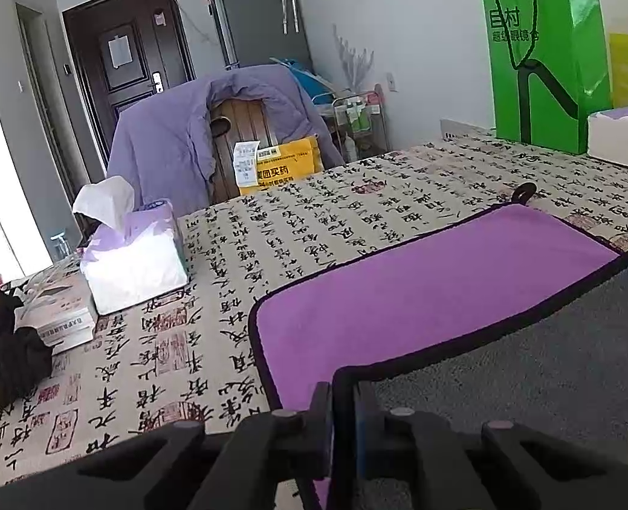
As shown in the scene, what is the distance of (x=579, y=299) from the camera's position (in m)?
0.190

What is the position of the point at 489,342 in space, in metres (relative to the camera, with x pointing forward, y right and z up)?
(0.180, 0.075, -0.037)

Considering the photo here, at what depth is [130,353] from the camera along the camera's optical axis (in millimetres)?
350

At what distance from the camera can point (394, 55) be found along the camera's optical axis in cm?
181.7

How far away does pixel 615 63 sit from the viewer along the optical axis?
62.8 cm

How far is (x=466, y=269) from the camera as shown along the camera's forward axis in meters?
0.341

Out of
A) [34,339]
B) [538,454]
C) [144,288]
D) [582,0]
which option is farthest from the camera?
[582,0]

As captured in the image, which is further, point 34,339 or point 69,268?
point 69,268

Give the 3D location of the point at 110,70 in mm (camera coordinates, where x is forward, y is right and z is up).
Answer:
(4089, -2124, 1931)

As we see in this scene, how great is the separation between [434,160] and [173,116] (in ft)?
2.077

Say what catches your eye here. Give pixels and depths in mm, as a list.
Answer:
- towel [424, 289]: 330 mm
- tissue box [133, 267]: 413 mm
- green bag [546, 55]: 532 mm

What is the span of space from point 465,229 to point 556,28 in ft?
1.178

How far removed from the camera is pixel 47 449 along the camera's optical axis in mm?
259

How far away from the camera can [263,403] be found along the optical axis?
0.876ft

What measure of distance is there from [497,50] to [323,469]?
2.296 ft

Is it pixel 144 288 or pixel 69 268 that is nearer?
pixel 144 288

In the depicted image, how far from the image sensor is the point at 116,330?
390 mm

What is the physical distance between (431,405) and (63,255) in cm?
301.8
